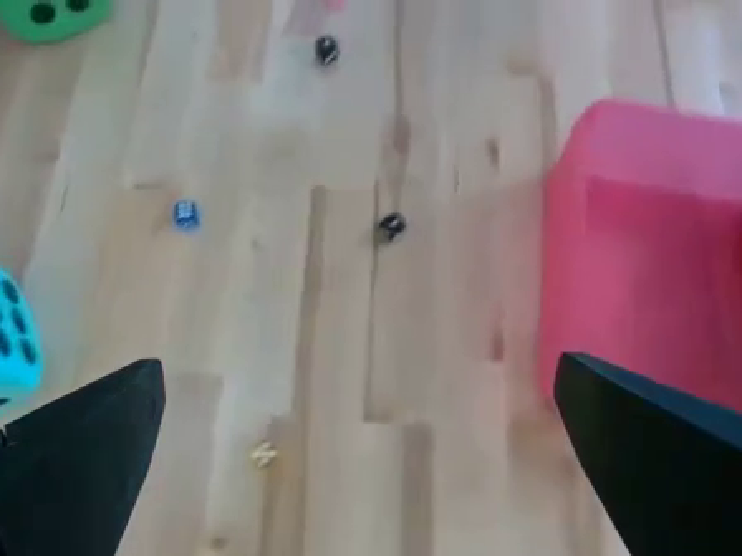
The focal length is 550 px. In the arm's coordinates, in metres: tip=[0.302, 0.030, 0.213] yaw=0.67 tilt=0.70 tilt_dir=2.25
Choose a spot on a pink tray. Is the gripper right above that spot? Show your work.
Pink tray: pixel (661, 176)
Spot straight below the gripper: (343, 455)
Gap right in the picture ≈ 0.226 m
Gap up in the picture ≈ 0.190 m
Picture right, in the arm's axes = (cos(yaw), sin(yaw)) = (cos(0.67), sin(0.67)) = (0.784, 0.621)
Picture up, in the arm's axes = (-sin(yaw), cos(yaw)) = (-0.621, 0.784)
Move = gap right * picture right + gap up * picture up = 0.226 * (0.784, 0.621) + 0.190 * (-0.621, 0.784) = (0.059, 0.289) m
Target = tip + move = (0.302, 0.030) + (0.059, 0.289) = (0.361, 0.319) m
Length of the move = sqrt(0.059^2 + 0.289^2) = 0.295 m
Lined up (within 0.02 m)? 0.295 >= 0.02, so no
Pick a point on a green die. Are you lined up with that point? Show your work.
Green die: pixel (57, 25)
Spot straight below the gripper: (343, 455)
Gap right in the picture ≈ -0.206 m
Gap up in the picture ≈ 0.294 m
Picture right, in the arm's axes = (cos(yaw), sin(yaw)) = (cos(0.67), sin(0.67)) = (0.784, 0.621)
Picture up, in the arm's axes = (-sin(yaw), cos(yaw)) = (-0.621, 0.784)
Move = gap right * picture right + gap up * picture up = -0.206 * (0.784, 0.621) + 0.294 * (-0.621, 0.784) = (-0.344, 0.103) m
Target = tip + move = (0.302, 0.030) + (-0.344, 0.103) = (-0.042, 0.133) m
Length of the move = sqrt((-0.344)^2 + 0.103^2) = 0.359 m
Lined up (within 0.02 m)? 0.359 >= 0.02, so no
